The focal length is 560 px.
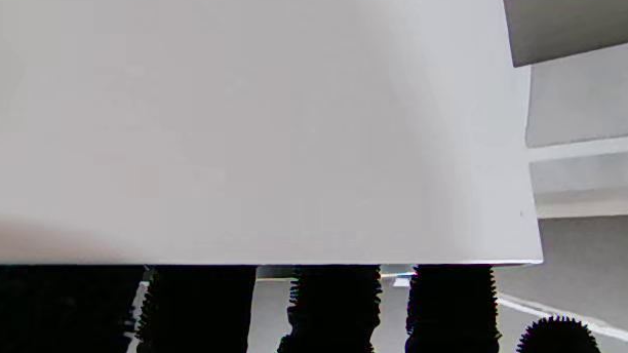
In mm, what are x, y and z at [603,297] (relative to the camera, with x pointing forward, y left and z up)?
(309, -155, -65)

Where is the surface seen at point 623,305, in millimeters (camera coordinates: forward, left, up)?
(302, -161, -68)

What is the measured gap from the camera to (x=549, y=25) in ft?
1.048

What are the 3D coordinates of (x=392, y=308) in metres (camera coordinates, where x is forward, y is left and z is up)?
(0.398, -0.054, -0.093)

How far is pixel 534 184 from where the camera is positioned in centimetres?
35.5

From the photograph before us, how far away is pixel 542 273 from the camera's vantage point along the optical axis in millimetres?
335

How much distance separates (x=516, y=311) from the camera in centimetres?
33.8

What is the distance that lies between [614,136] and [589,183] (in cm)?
2.9

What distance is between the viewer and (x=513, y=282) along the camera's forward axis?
1.131ft

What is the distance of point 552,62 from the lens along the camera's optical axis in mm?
371

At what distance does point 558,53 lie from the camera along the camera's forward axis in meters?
0.360

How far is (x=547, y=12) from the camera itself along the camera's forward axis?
0.305 meters

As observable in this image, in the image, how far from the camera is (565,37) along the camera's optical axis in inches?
13.18
